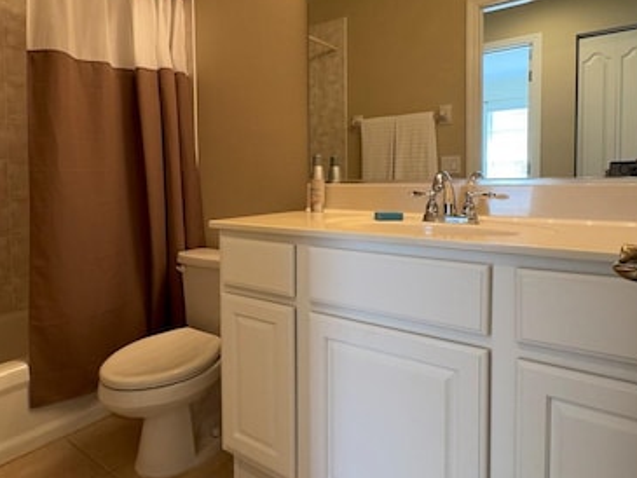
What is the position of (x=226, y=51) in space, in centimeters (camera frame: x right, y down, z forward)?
(-43, -85, 189)

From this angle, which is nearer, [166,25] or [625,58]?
[625,58]

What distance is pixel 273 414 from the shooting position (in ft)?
4.18

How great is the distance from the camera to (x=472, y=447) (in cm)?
101

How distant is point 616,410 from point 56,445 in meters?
1.75

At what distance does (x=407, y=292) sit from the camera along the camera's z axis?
3.42ft

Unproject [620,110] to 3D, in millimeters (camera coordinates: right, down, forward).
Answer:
(751, -340, 1268)

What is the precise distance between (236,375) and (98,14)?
146 centimetres

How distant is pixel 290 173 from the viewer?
5.89ft

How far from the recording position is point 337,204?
1712mm

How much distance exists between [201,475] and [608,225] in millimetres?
1445

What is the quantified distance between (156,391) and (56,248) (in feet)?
2.13

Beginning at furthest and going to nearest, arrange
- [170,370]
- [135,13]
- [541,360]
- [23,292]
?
[23,292], [135,13], [170,370], [541,360]

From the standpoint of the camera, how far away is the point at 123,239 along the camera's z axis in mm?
1750

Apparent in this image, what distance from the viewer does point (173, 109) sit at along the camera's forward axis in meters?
1.84

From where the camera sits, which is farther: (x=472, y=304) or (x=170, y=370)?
(x=170, y=370)

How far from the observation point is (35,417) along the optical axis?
62.8 inches

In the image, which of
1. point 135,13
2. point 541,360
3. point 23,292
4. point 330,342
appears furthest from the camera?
point 23,292

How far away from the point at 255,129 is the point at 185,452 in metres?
1.26

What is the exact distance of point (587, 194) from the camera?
1.34m

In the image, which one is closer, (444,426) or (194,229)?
(444,426)

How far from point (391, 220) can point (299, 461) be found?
0.76m

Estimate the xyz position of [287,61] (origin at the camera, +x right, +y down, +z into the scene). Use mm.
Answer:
(-140, -717, 1737)
